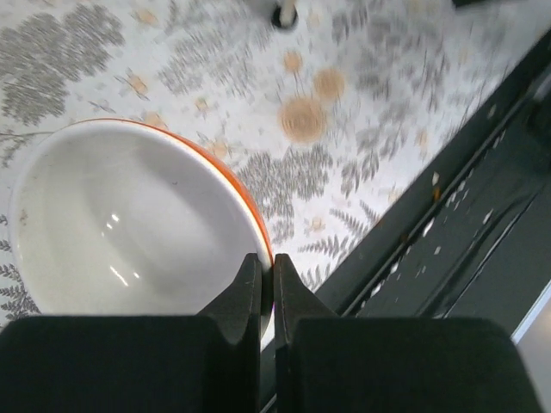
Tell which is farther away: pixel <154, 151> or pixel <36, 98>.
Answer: pixel <36, 98>
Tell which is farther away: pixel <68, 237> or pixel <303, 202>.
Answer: pixel <303, 202>
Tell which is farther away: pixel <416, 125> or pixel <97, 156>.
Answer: pixel <416, 125>
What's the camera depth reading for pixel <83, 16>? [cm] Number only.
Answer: 31.3
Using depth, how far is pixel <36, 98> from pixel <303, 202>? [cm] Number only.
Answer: 23.4
